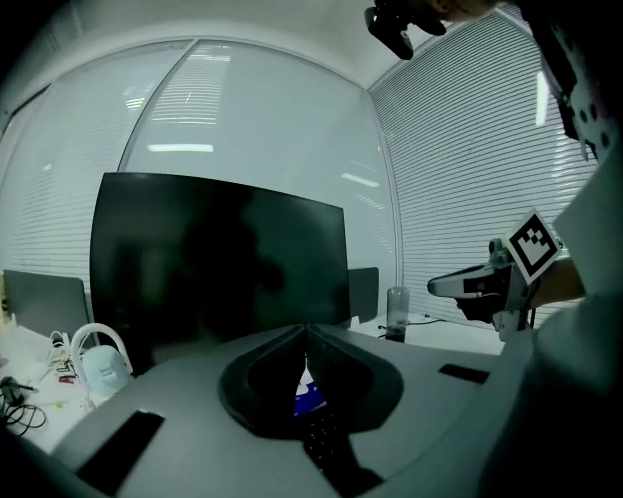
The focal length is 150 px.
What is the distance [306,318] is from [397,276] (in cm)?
66.0

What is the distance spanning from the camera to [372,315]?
24.56 inches

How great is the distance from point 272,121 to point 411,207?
32.38 inches

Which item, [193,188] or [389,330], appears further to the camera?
[389,330]

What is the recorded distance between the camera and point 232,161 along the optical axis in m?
0.445

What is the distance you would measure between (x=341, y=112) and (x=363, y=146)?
0.253 metres

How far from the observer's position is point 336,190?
638mm

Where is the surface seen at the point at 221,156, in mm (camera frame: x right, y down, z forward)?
(-310, -324, 427)

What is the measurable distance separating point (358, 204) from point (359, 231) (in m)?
0.133

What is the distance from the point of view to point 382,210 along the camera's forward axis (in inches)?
30.41

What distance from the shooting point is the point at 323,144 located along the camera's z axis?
0.625 m

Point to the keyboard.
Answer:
(326,449)

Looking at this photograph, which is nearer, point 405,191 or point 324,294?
point 324,294

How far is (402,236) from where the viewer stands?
0.804m

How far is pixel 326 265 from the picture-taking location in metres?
0.420

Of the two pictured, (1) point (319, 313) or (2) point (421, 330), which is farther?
(2) point (421, 330)

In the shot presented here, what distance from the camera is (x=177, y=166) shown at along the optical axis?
35.8 cm

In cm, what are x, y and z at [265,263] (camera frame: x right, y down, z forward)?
(-9.8, 3.1, 31.0)
